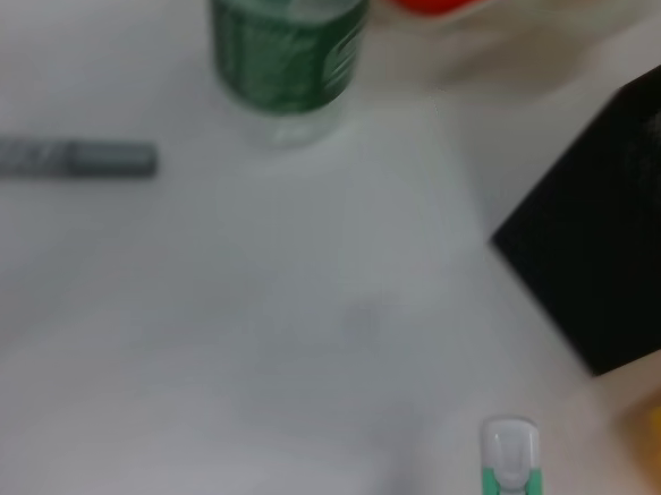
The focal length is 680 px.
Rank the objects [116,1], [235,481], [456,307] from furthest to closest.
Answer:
[116,1], [456,307], [235,481]

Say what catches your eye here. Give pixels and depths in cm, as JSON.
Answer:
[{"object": "pen holder", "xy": [623, 231], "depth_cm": 22.0}]

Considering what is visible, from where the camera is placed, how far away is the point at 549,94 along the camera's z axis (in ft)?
1.073

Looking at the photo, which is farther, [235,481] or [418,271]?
[418,271]

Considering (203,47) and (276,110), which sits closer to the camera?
(276,110)

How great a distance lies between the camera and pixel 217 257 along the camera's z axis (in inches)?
11.03

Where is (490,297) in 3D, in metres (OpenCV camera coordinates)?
(0.067, 0.021, 0.286)

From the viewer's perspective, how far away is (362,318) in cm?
27.7

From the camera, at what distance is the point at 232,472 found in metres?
0.251

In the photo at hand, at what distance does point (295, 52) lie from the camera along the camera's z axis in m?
0.237

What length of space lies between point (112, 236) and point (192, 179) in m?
0.040

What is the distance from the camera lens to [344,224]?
0.956 feet

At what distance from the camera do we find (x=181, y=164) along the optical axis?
0.294 meters

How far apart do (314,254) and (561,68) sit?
15.7 cm

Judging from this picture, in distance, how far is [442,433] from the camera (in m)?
0.264

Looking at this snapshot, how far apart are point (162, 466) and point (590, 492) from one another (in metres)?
0.160

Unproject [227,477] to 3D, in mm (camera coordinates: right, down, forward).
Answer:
(-37, 83, 250)

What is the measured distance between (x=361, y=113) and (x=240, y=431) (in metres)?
0.148
